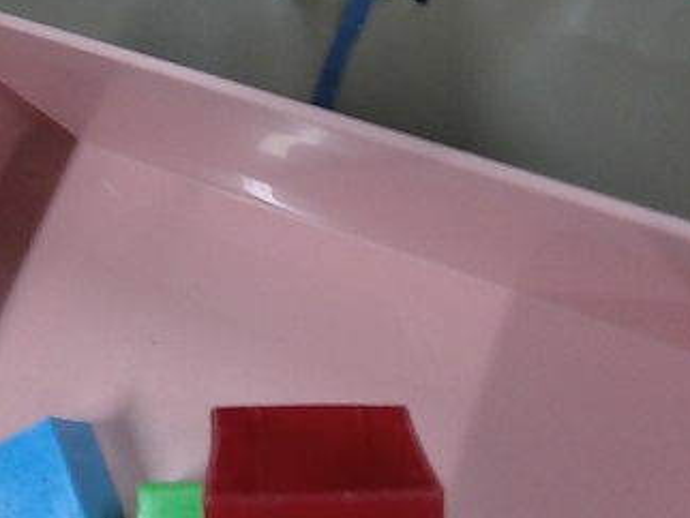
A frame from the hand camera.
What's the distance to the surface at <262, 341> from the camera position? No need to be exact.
around 0.36 meters
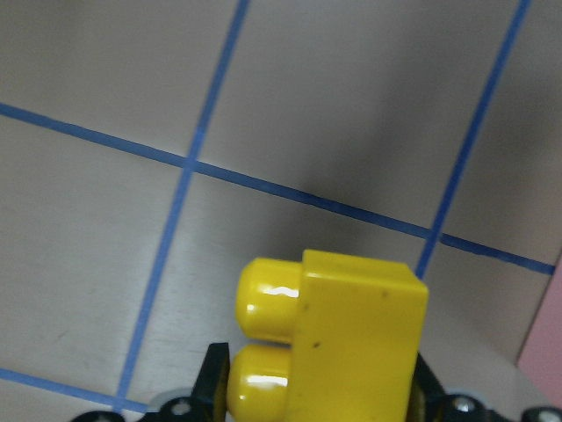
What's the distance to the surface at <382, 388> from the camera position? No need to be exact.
around 0.12 meters
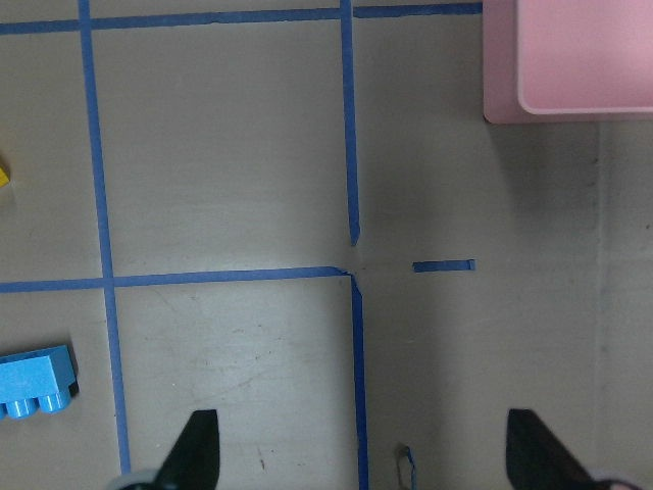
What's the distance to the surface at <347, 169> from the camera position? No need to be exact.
around 0.45 meters
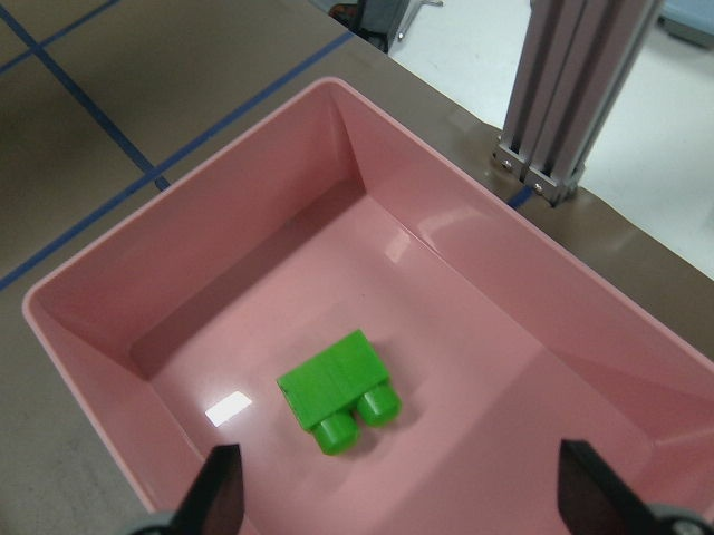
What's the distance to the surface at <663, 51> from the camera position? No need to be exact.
around 0.56 meters
